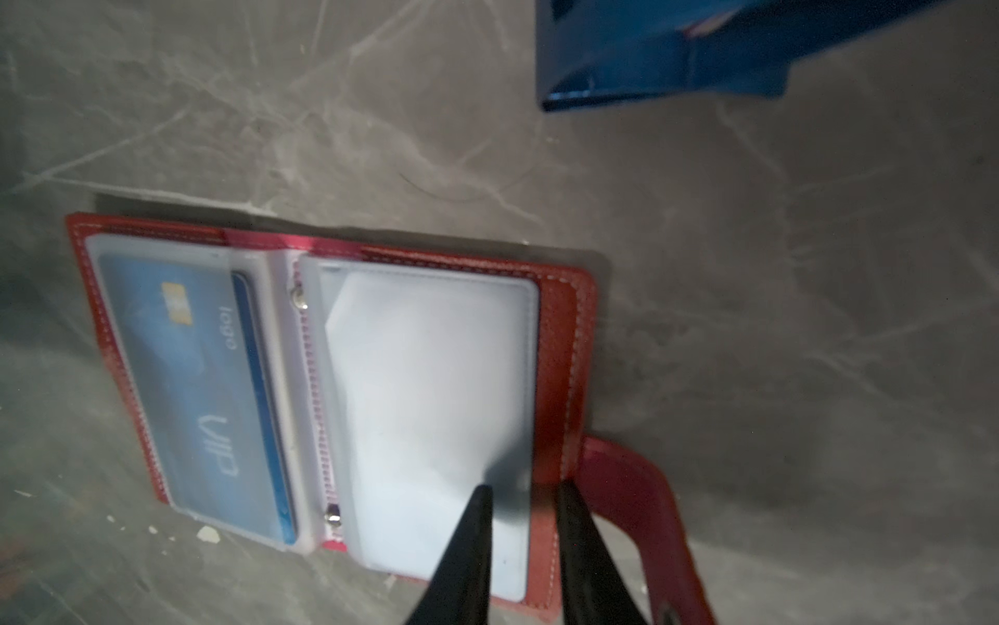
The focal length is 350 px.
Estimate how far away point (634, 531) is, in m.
0.078
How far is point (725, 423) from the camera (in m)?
0.073
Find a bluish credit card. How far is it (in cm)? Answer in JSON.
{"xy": [182, 309], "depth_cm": 9.0}
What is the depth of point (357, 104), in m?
0.072
